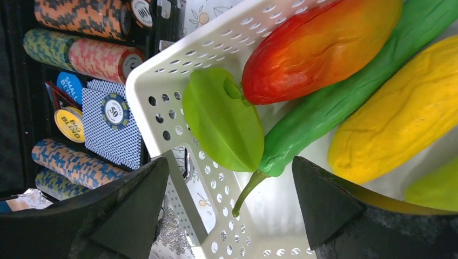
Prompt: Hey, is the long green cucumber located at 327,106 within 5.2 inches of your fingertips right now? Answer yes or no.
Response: yes

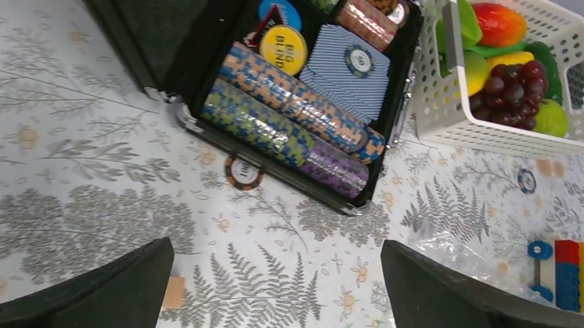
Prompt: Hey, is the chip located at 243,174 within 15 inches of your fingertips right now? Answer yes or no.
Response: yes

